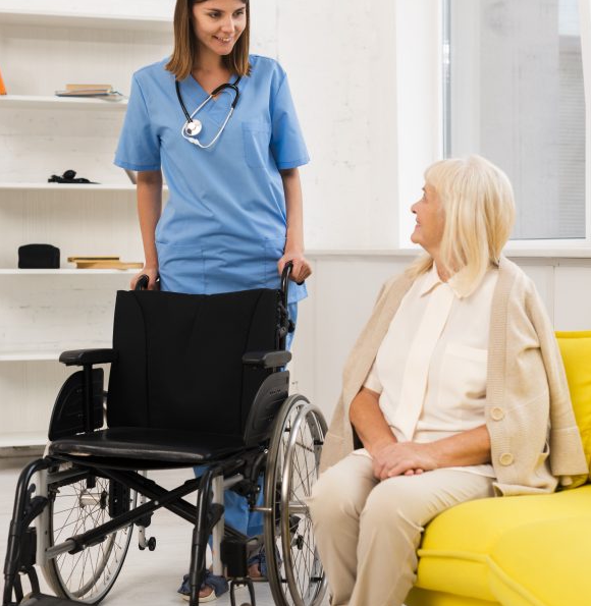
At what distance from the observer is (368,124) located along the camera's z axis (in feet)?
13.2

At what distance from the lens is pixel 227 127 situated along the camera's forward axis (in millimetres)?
2240

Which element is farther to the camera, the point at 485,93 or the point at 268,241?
the point at 485,93

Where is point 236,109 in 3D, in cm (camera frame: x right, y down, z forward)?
(-14, -48, 225)

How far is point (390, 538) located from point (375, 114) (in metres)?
2.69

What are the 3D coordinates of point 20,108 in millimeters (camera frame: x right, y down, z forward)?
(-1160, -822, 3878)

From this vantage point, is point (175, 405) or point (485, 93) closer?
point (175, 405)

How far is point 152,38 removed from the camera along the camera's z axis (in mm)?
3960

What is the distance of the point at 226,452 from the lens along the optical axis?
1.82 m

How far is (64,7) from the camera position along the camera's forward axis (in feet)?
12.7

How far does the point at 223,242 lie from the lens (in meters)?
2.26

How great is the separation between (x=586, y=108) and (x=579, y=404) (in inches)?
48.2

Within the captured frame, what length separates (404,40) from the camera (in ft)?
12.0

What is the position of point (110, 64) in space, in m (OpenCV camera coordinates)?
(-0.79, -1.02, 3.93)

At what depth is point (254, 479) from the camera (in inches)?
74.5

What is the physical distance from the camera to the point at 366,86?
158 inches

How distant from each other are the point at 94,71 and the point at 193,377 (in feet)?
7.27

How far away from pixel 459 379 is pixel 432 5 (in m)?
2.40

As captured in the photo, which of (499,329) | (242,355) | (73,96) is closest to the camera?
(499,329)

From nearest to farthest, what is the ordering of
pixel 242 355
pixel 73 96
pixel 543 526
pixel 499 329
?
1. pixel 543 526
2. pixel 499 329
3. pixel 242 355
4. pixel 73 96

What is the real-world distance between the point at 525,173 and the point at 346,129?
1109 millimetres

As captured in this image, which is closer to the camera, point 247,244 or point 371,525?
point 371,525

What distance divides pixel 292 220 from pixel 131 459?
30.4 inches
